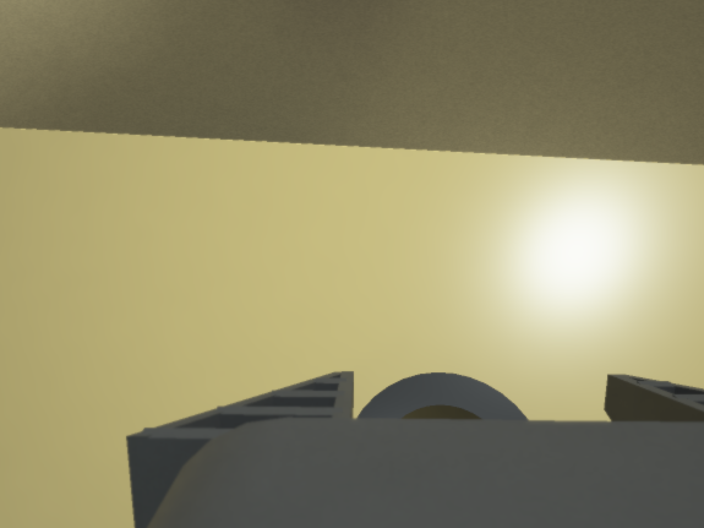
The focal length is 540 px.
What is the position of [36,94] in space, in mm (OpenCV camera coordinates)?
(-817, -437, 1392)

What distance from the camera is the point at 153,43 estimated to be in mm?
1459

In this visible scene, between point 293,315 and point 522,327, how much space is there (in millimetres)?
165

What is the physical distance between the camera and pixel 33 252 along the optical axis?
1.417 feet

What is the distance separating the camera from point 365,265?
1.343ft

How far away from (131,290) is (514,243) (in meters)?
0.296

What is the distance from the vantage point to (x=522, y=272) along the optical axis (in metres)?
0.399

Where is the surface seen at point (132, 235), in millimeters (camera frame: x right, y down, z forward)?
(-178, -23, 434)

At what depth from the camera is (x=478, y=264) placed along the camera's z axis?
40.4 cm

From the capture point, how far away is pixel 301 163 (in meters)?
0.459

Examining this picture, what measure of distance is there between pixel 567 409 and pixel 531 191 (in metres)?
0.174

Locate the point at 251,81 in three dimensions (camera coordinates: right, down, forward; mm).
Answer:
(-255, -464, 1370)

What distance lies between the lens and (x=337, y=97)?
1.327 meters

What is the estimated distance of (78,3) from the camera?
1560mm

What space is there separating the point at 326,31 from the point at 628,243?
123.3 cm

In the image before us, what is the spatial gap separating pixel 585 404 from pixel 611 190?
17.8 centimetres

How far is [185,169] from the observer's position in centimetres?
46.3
